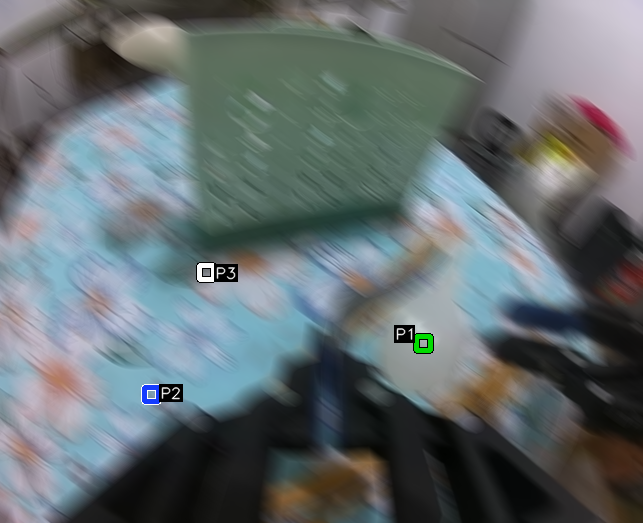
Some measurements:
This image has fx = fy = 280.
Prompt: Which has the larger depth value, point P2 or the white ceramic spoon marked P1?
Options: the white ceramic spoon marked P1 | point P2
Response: the white ceramic spoon marked P1

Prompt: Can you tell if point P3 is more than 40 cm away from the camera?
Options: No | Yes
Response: No

